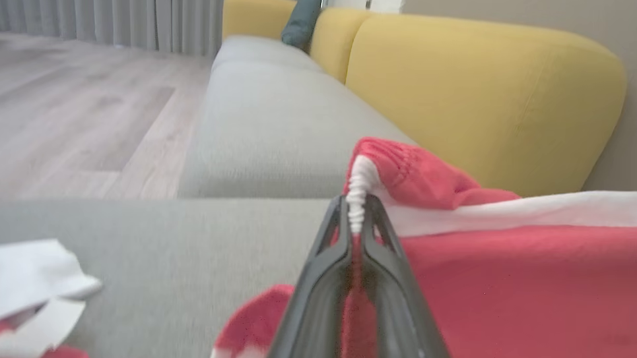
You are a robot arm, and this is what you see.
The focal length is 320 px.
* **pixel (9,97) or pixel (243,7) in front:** Pixel (9,97).
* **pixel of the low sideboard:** Can't see any low sideboard.
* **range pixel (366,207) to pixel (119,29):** 3902 mm.
